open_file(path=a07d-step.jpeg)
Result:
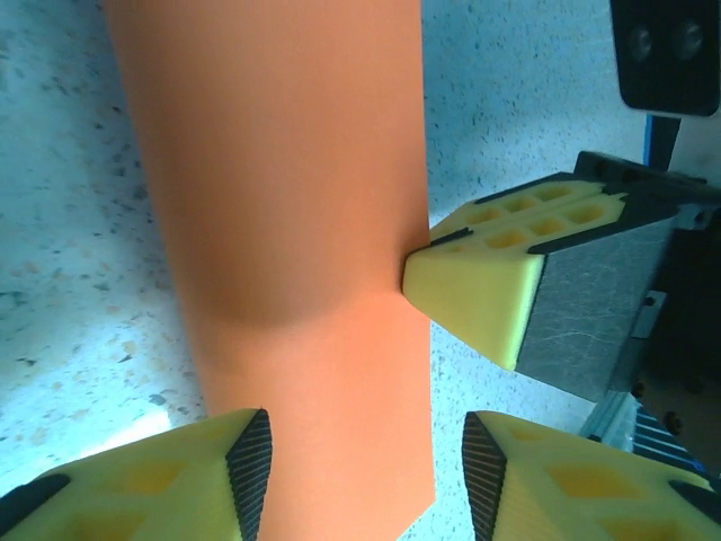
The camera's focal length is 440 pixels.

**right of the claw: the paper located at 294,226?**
No

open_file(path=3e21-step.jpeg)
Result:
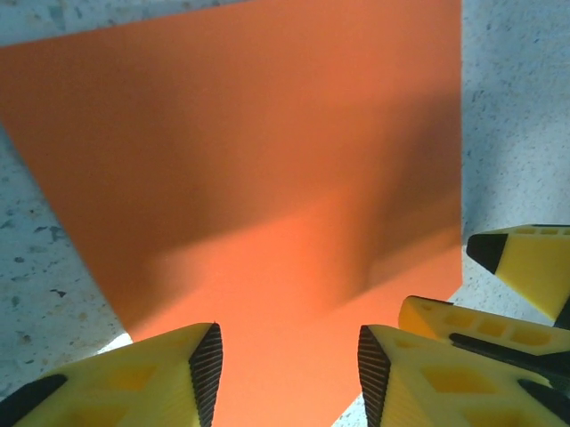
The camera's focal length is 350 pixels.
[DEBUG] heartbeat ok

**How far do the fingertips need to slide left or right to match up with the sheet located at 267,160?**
Left by 0.8cm

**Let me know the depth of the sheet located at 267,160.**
About 11.4cm

